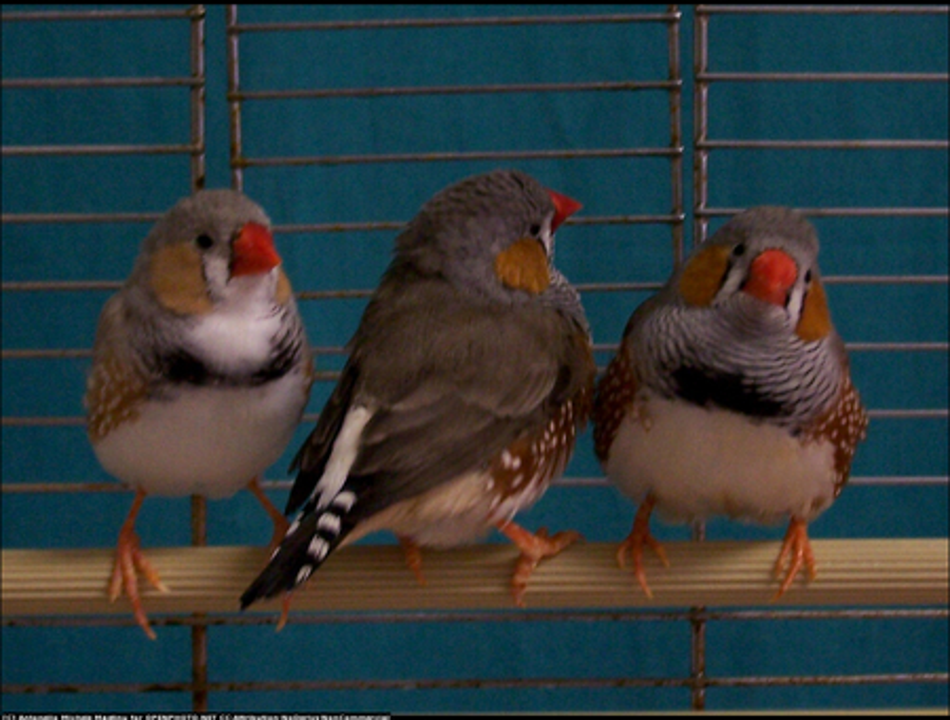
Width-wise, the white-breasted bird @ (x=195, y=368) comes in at 4.5 centimeters.
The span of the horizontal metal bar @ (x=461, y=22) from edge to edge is 0.2 centimeters.
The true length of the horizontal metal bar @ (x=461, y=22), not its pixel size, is 10.9 centimeters.
